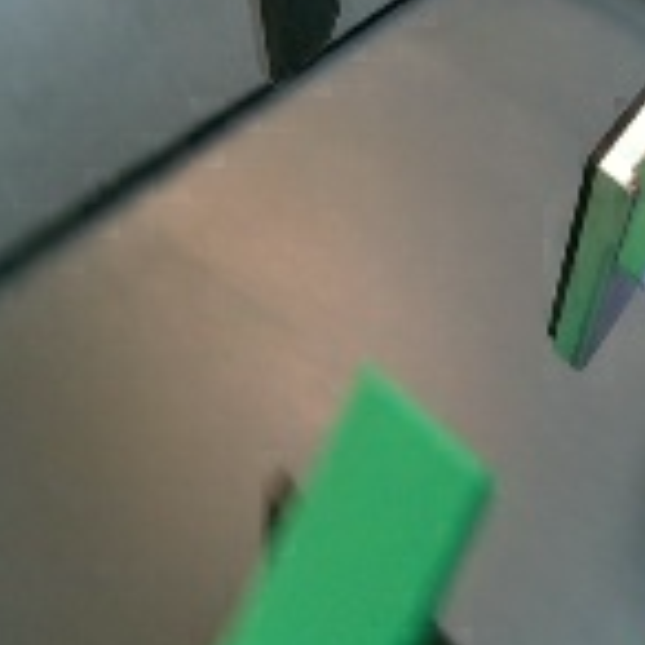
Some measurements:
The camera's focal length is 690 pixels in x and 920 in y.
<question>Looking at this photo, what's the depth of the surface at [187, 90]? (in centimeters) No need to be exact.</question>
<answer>Roughly 32 centimeters.</answer>
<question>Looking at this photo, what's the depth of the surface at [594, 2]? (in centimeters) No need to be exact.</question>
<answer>Roughly 46 centimeters.</answer>
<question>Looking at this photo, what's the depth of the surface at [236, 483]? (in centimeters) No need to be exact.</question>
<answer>Roughly 23 centimeters.</answer>
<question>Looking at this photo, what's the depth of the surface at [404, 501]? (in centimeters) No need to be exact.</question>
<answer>Roughly 13 centimeters.</answer>
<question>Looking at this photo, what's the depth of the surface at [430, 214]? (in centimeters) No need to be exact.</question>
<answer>Roughly 32 centimeters.</answer>
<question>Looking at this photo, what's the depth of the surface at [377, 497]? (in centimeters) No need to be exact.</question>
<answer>Roughly 14 centimeters.</answer>
